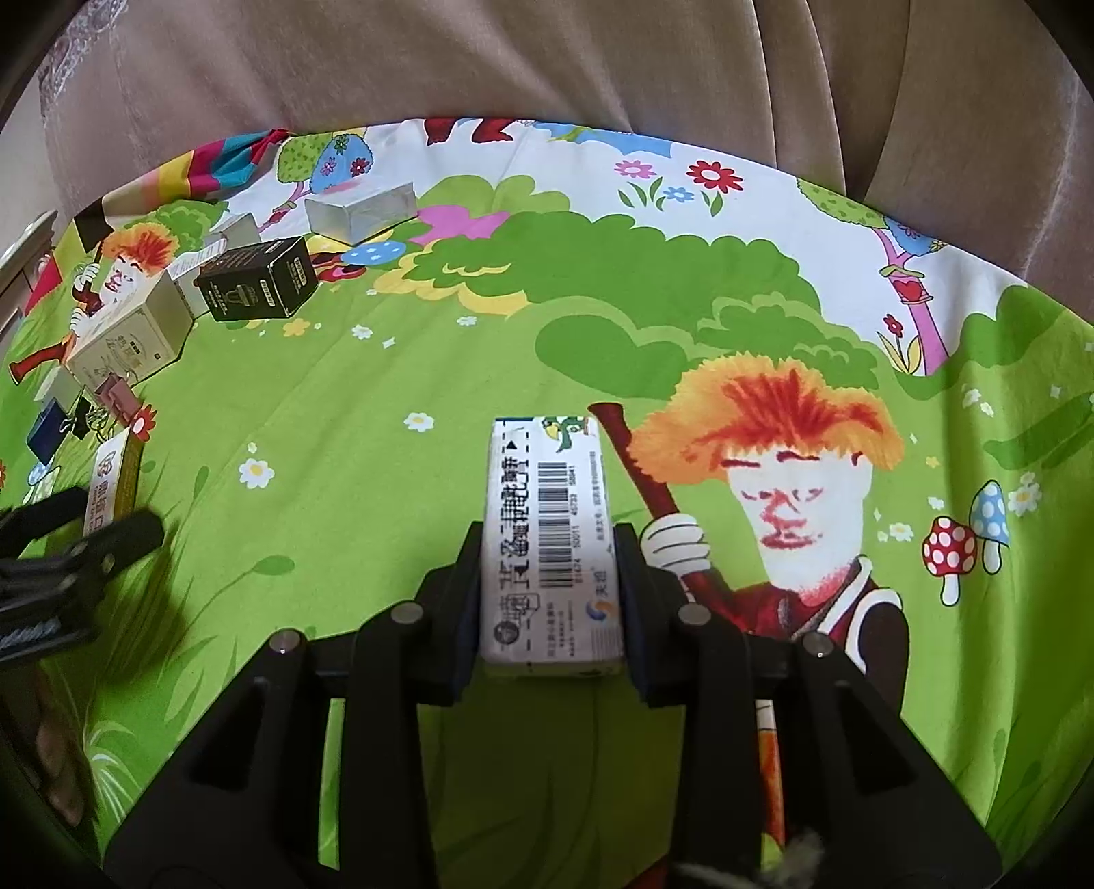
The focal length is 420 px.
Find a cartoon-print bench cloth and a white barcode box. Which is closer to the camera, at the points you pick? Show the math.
Cartoon-print bench cloth: pixel (890, 405), depth: about 15.6 cm
White barcode box: pixel (548, 619), depth: about 9.0 cm
Depths: 9.0 < 15.6
Closer to the camera: white barcode box
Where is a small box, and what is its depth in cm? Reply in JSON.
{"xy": [267, 279], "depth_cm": 19.5}
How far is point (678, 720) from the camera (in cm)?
9.1
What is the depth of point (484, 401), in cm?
16.7
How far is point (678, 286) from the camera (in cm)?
21.8
